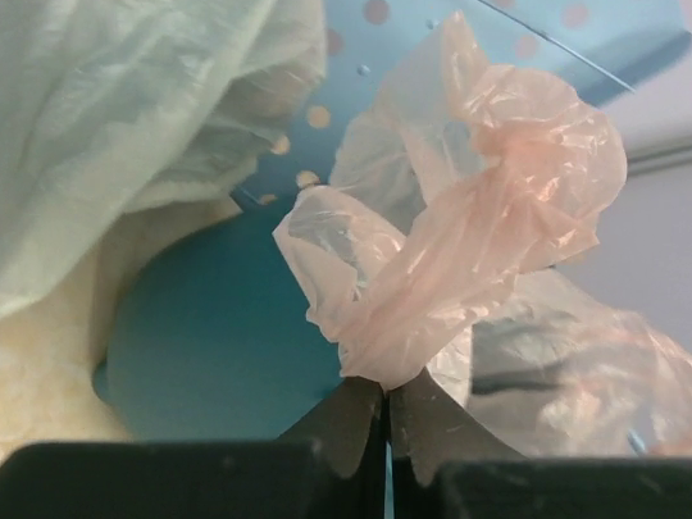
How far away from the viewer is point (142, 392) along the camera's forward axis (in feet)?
1.202

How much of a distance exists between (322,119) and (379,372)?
0.395 m

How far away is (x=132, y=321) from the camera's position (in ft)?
1.258

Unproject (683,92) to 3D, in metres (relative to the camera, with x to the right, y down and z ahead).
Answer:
(0.451, -0.223, 0.706)

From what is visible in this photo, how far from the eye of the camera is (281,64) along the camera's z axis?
1.050 ft

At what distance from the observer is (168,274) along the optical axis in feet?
1.233

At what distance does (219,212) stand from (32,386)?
0.691 feet

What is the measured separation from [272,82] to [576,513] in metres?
0.328

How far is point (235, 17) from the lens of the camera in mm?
281

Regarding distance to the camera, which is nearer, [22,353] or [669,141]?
[22,353]

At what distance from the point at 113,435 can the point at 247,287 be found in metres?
0.194

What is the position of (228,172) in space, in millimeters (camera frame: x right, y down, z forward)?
(-80, -60, 392)

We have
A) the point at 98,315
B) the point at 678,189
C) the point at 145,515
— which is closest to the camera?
the point at 145,515

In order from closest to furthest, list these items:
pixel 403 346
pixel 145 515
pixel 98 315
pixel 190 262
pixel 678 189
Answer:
pixel 145 515
pixel 403 346
pixel 190 262
pixel 98 315
pixel 678 189

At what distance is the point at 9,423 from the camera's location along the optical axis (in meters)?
0.369

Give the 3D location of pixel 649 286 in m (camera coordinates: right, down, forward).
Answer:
(0.450, 0.040, 0.784)

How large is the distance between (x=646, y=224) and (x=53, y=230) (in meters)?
0.802

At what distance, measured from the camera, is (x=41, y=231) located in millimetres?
270

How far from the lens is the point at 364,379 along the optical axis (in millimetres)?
107

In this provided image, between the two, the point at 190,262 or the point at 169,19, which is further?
the point at 190,262

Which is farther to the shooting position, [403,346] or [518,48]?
[518,48]

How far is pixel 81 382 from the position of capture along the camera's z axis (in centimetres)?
40.7

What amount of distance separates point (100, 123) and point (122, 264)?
0.680ft
